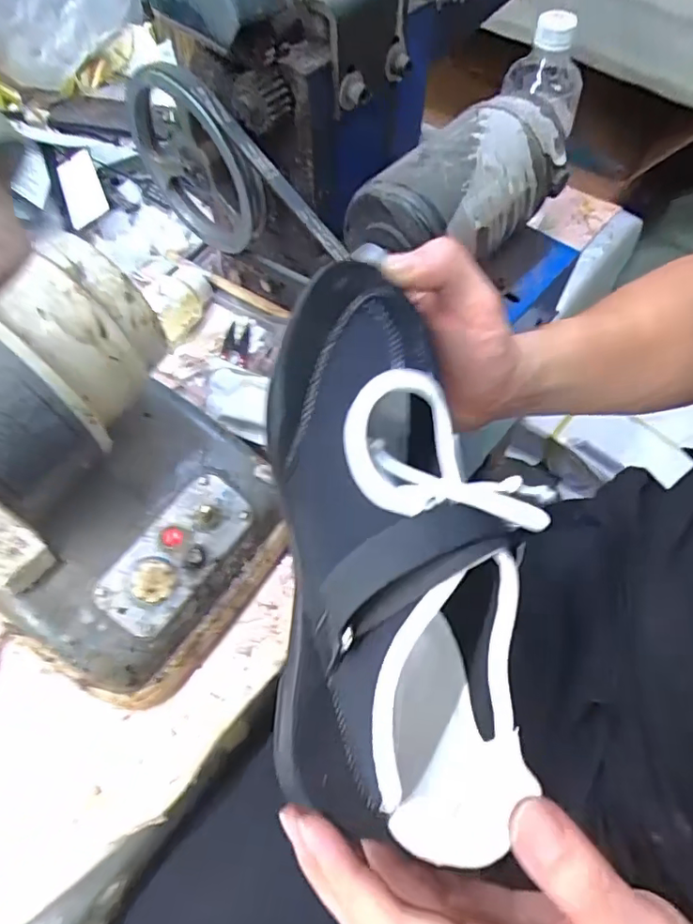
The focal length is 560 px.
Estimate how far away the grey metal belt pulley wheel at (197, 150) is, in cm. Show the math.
Endpoints: (135, 71), (248, 247)
Actual size ~ 14.2 cm
Size in the image = sqrt((248 - 135)**2 + (247 - 71)**2) = 209 px
Depth = focal length * actual size / size in the image = 560 * 14.2 / 209 = 38.0 cm
